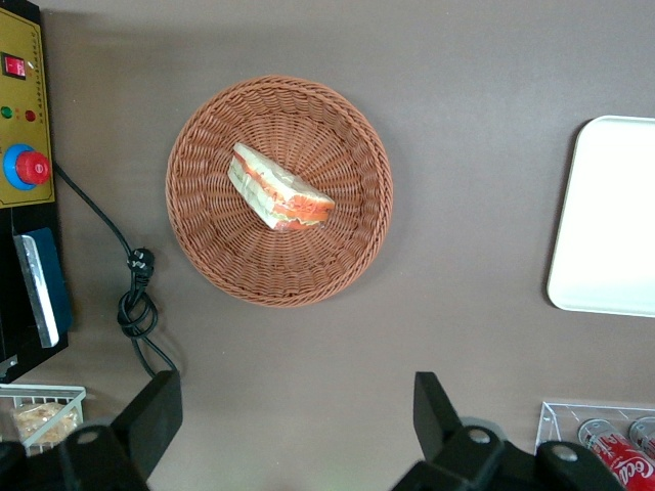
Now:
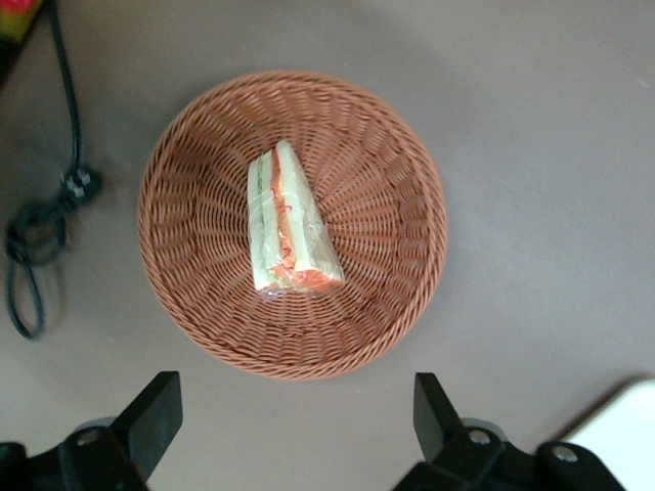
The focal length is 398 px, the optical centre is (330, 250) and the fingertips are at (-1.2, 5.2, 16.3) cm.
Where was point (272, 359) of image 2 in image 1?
[294, 293]
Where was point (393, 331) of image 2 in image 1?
[372, 244]
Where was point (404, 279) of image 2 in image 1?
[372, 204]
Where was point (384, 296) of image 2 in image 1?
[363, 221]
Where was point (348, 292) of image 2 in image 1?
[334, 227]
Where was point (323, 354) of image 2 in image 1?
[328, 278]
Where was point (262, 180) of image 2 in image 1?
[239, 174]
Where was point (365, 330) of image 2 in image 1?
[355, 251]
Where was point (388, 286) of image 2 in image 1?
[364, 214]
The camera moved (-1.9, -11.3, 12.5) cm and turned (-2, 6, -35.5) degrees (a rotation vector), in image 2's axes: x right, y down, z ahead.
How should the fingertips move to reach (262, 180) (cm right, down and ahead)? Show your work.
In image 1: (239, 174)
Lens distortion: small
With the camera's turn undone = (239, 174) rotated by (2, -6, 35.5) degrees = (264, 106)
Disparity in y = 106 − 180 = -74 px
Pixels from centre = 106 − 250 = -144 px
Depth = (focal length × move down − pixels from centre × move ahead) ÷ disparity = (398 × (-11.3) − (-144) × 12.5) ÷ (-74) = (-4497.4 − (-1800)) ÷ (-74) = -2697.4 ÷ (-74) = 36.5 cm
Right of the camera = (x − centre x) × depth ÷ focal length = (262 − 330) × 36.5 ÷ 398 = -6.2 cm
Down from the camera = (y − centre y) × depth ÷ focal length = (180 − 250) × 36.5 ÷ 398 = -6.4 cm
From the fingertips = (right, down, depth) − fingertips = (-6.2, -6.4, 36.5) − (-1.2, 5.2, 16.3) = (-5.0, -11.6, 20.2) cm
Would closing now pinch that exact spot? no
